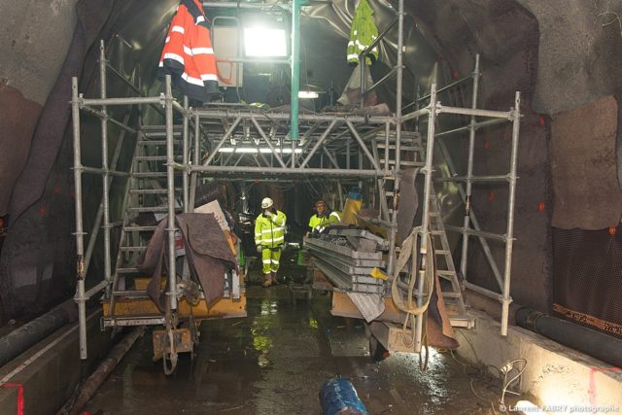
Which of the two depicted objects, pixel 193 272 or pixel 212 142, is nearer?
pixel 193 272

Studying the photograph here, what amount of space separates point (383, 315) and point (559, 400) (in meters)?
2.16

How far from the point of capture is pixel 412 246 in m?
4.77

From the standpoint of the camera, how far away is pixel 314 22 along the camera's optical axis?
945 centimetres

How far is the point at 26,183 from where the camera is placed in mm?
4824

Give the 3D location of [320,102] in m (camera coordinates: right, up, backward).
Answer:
(0.31, 3.49, -13.28)

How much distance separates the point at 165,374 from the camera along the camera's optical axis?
5367 millimetres

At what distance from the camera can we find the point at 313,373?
576cm

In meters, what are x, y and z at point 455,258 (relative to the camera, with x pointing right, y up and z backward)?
(2.59, -0.91, -7.16)

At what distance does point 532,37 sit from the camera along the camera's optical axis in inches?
206

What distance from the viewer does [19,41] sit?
4.16m

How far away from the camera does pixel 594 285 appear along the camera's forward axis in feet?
15.1

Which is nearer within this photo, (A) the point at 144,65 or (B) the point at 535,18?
(B) the point at 535,18

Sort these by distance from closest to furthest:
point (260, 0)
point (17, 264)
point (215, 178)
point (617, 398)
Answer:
point (617, 398)
point (17, 264)
point (260, 0)
point (215, 178)

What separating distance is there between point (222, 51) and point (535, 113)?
15.6 ft

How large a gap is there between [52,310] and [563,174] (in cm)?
677

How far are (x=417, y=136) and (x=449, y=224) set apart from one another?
169cm

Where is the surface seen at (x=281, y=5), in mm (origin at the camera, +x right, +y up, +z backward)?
(-499, 3403, -6719)

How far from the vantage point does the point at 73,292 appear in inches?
234

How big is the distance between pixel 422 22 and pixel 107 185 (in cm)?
579

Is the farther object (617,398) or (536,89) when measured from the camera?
(536,89)

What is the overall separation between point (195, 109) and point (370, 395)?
184 inches

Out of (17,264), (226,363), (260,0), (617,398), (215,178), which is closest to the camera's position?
(617,398)
